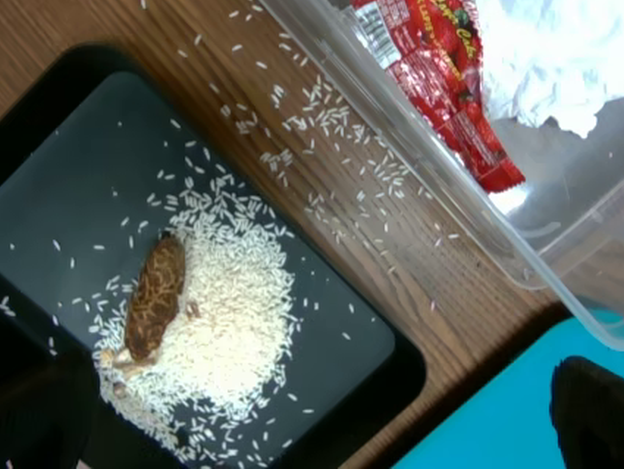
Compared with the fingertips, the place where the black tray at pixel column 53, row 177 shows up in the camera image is higher.
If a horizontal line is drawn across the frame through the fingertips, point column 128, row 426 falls below it.
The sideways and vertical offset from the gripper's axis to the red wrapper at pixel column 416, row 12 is 4.6 centimeters right and 5.4 centimeters up.
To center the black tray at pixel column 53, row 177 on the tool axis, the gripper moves 16.3 centimeters left and 3.6 centimeters down.
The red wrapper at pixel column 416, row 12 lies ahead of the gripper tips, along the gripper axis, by 19.5 centimeters.
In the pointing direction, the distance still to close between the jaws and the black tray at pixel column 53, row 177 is 18.9 centimeters.
